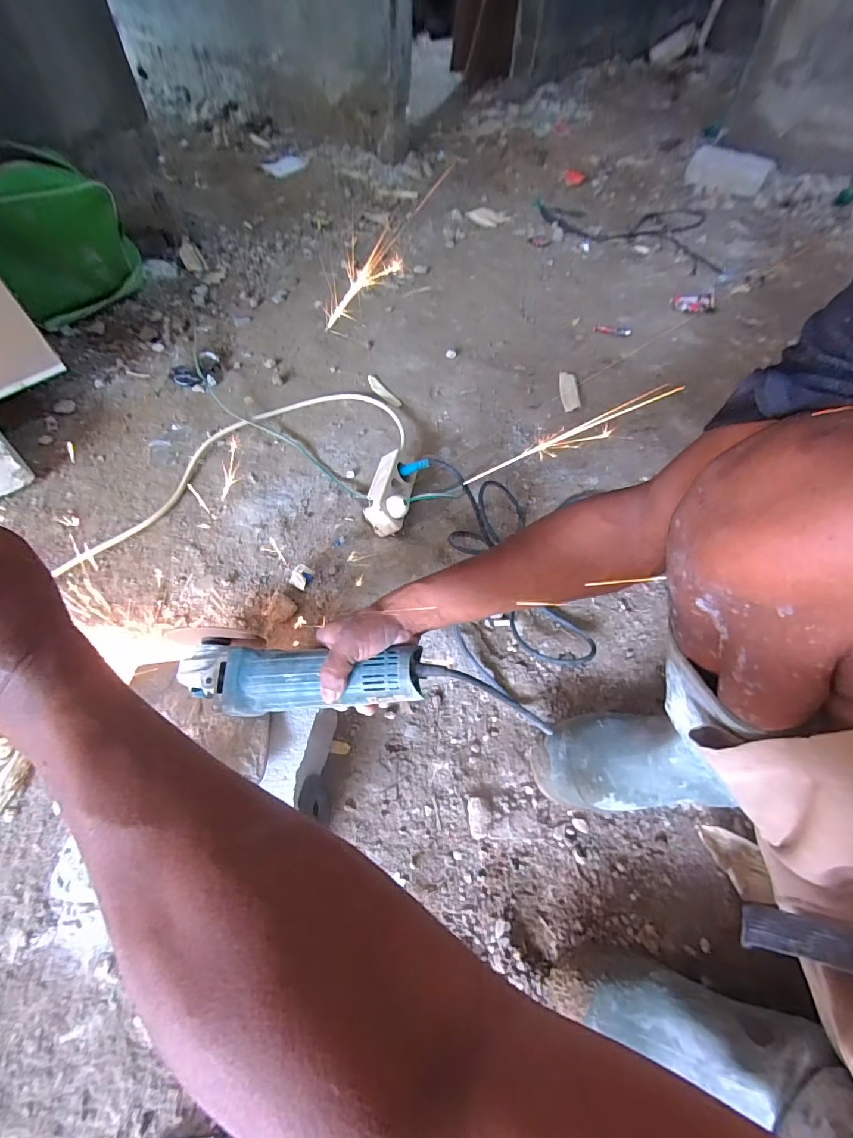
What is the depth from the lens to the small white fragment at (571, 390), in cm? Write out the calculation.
Edges: (565, 371), (572, 412)
True size across the view ~ 9.0 cm
Size in pixels = sqrt((572 - 565)**2 + (412 - 371)**2) = 42 px
Focal length ~ 440 px
Distance from the camera = focal length * true size / size in pixels = 440 * 9.0 / 42 = 94.3 cm
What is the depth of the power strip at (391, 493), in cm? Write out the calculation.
Edges: (398, 450), (380, 537)
True size across the view ~ 14.6 cm
Size in pixels = sqrt((398 - 380)**2 + (537 - 450)**2) = 89 px
Distance from the camera = focal length * true size / size in pixels = 440 * 14.6 / 89 = 72.2 cm
